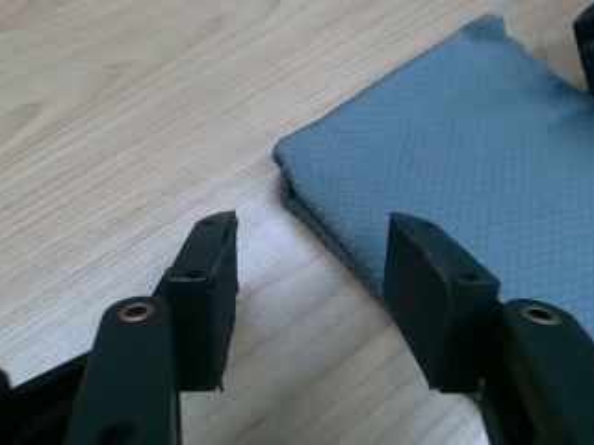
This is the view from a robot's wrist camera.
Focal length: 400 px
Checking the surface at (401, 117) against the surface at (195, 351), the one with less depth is the surface at (195, 351).
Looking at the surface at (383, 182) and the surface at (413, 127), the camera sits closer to the surface at (383, 182).
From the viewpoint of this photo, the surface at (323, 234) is 0.123 metres away.
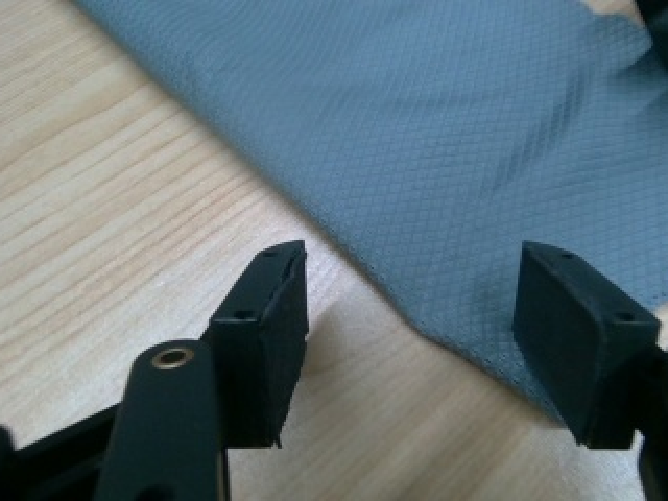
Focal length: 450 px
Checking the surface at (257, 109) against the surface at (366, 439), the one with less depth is the surface at (366, 439).
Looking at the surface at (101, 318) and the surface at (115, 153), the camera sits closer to the surface at (101, 318).
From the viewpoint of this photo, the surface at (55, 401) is 0.114 metres away.
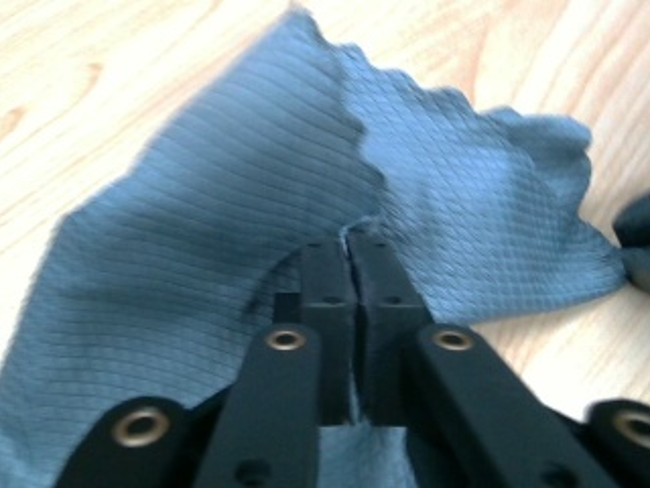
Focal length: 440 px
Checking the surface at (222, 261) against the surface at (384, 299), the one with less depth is the surface at (384, 299).
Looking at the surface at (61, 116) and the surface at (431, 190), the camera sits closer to the surface at (431, 190).
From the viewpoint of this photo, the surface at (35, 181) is 0.140 metres away.
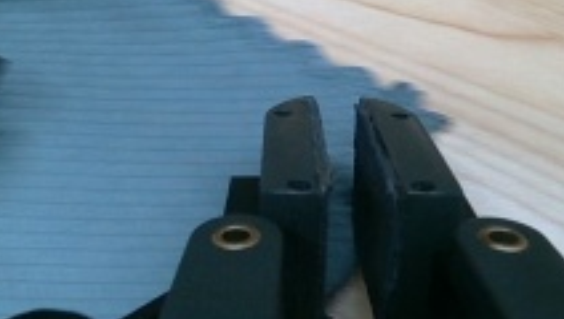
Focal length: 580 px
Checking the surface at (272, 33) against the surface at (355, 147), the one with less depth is the surface at (355, 147).
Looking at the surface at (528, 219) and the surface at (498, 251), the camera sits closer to the surface at (498, 251).
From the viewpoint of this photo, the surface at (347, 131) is 0.106 metres away.
